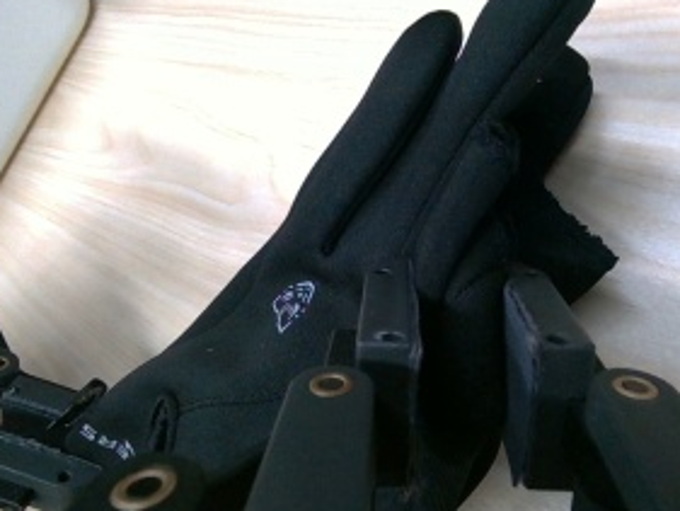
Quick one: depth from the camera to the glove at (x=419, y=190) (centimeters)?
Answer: 9.8
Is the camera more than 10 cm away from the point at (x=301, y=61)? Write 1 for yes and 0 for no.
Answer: 1
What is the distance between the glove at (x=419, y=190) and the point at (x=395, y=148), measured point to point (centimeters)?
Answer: 1.2
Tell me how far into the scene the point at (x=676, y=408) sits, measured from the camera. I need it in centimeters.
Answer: 5.8
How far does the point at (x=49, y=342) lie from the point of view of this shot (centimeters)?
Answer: 25.8
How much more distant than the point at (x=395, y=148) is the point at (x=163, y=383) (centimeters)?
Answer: 6.3
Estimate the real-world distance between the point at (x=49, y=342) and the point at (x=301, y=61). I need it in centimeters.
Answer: 17.3
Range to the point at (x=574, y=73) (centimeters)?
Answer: 12.7
